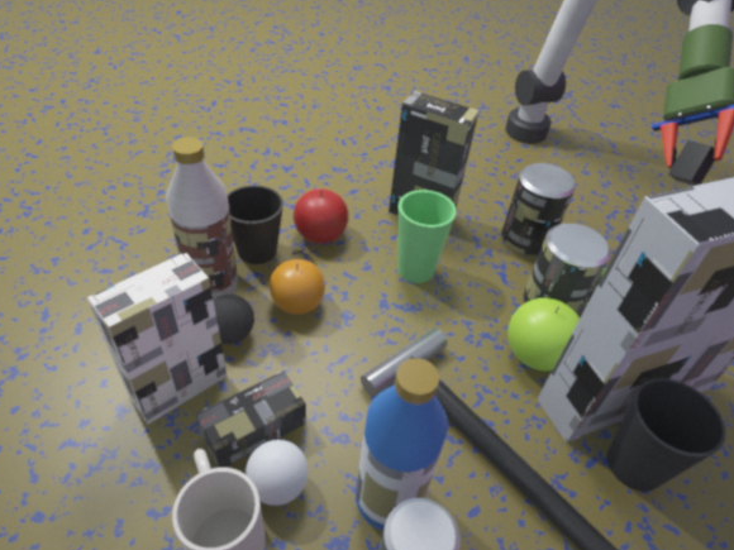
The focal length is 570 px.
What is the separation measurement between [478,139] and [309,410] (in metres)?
0.61

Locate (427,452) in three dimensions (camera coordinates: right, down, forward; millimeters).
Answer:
(45, 132, 421)

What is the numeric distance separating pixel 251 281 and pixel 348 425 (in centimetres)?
23.8

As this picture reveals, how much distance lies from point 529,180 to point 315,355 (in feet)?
1.17

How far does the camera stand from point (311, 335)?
0.67m

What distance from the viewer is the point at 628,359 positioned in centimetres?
49.6

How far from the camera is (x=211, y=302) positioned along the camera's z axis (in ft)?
1.76

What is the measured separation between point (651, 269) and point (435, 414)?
20.1 cm

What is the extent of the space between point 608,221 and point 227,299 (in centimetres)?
58.4

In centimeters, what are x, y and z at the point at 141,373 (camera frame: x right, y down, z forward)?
(-21.0, 9.2, 52.6)

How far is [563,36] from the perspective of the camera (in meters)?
0.86

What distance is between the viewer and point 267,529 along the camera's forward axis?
516 millimetres

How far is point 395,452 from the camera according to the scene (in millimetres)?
419

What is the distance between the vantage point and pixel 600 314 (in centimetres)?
50.4

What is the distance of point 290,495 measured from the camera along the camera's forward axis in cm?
50.5

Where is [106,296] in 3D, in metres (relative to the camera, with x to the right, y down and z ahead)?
(-0.224, 0.019, 0.489)

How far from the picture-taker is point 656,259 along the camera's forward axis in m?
0.43

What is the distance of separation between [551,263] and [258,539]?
425mm
